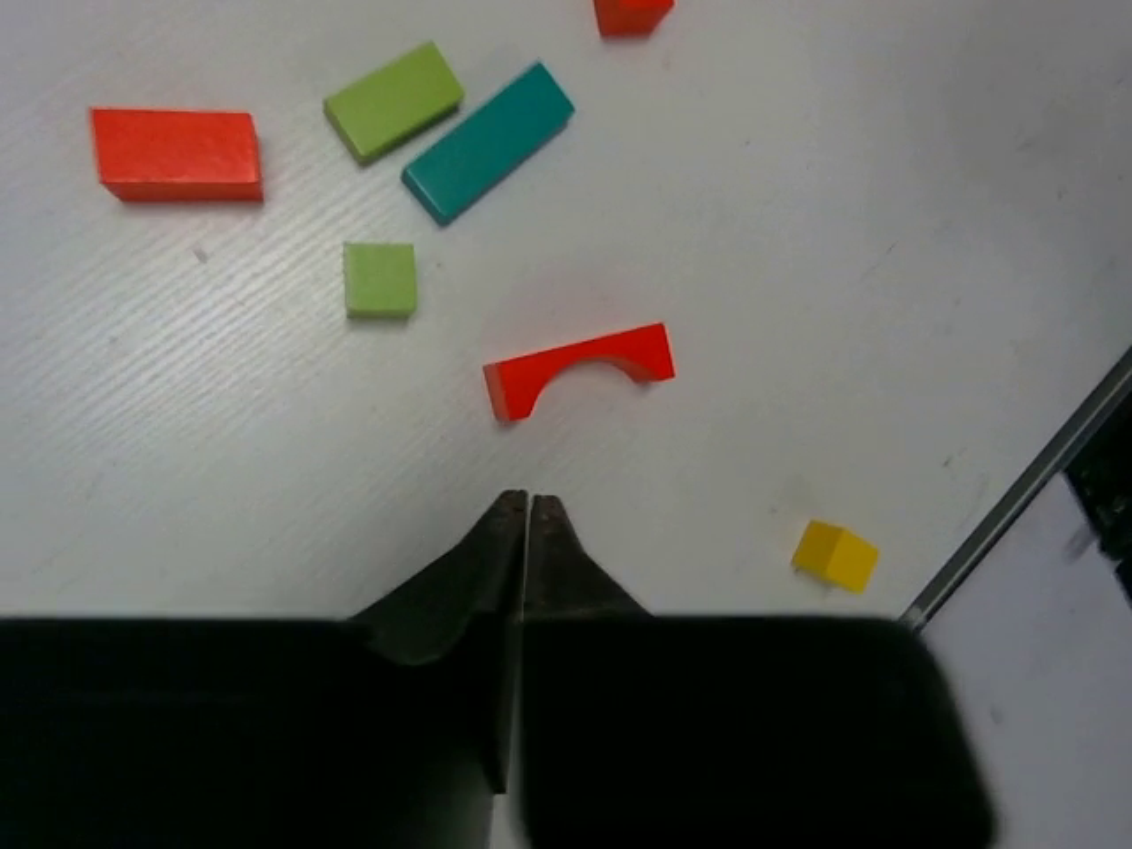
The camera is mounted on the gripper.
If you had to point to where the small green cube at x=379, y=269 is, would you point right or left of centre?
Left
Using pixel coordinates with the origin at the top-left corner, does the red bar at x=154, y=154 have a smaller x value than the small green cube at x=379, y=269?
Yes
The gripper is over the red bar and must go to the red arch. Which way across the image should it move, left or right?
Right
